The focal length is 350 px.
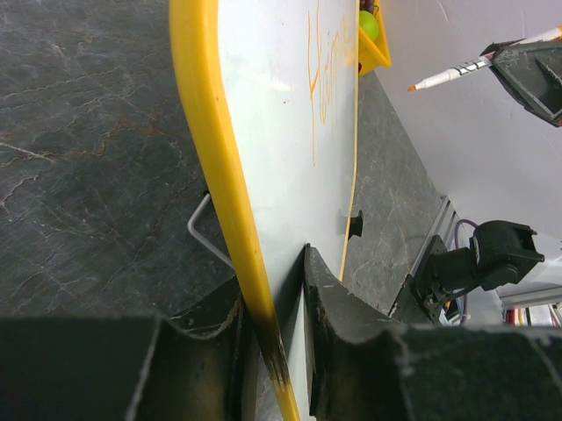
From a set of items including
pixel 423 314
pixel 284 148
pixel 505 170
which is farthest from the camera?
pixel 505 170

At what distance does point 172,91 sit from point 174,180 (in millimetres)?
88

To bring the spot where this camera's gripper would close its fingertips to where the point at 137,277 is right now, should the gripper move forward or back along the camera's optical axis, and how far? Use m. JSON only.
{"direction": "forward", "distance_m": 0.074}

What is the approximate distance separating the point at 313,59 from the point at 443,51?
2.267ft

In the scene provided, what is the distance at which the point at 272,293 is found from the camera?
0.321 ft

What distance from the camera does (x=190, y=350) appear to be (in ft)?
0.13

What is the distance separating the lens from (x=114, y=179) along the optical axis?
0.23 meters

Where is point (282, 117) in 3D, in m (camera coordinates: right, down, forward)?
(-0.001, -0.028, 0.102)

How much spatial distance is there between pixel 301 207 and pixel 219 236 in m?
0.16

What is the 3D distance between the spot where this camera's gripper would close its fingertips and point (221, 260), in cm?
13.9

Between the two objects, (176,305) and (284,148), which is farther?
(176,305)

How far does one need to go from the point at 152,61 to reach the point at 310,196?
0.753ft

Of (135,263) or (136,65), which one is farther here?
(136,65)

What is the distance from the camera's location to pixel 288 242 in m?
0.12

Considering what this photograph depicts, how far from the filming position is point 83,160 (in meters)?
0.22

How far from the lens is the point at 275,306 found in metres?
0.10

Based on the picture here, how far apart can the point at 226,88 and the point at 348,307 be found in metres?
0.06

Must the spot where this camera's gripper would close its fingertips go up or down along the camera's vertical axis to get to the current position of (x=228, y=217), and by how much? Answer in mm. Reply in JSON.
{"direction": "up", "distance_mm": 18}

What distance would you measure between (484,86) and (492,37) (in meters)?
0.09

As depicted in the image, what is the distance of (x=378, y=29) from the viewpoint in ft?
2.13

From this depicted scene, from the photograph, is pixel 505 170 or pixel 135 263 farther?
pixel 505 170

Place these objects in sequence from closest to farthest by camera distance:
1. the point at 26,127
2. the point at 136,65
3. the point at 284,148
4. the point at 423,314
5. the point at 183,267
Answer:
the point at 284,148, the point at 26,127, the point at 183,267, the point at 136,65, the point at 423,314

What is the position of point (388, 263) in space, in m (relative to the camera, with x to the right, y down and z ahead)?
(0.144, 0.074, 0.486)

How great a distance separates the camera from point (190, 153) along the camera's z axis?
0.29 metres

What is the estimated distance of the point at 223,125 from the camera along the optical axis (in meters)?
0.06

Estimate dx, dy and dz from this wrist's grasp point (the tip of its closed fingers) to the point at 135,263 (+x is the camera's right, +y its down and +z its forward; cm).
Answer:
(-9.7, 1.5, 7.6)

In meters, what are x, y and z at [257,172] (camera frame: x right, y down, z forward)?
(-0.007, -0.009, 0.082)
